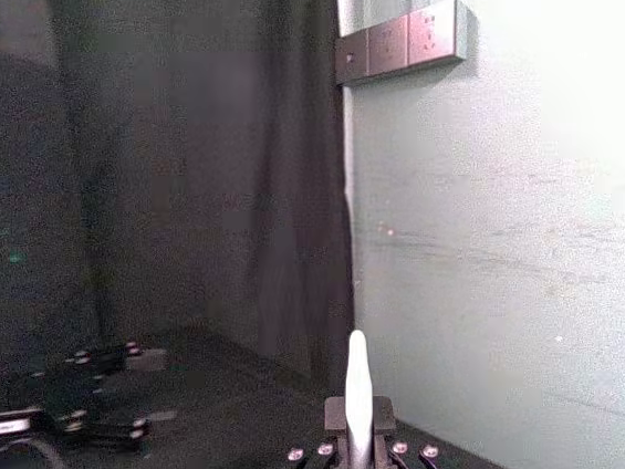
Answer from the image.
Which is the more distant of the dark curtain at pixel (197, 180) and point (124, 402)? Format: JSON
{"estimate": "dark curtain at pixel (197, 180)"}
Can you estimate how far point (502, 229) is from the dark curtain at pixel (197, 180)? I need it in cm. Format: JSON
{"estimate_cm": 55.3}
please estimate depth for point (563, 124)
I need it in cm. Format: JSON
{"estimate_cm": 61.7}
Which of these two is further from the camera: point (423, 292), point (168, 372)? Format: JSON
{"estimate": "point (423, 292)"}
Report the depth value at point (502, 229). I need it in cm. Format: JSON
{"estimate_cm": 69.6}
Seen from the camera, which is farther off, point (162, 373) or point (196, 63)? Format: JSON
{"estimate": "point (196, 63)"}
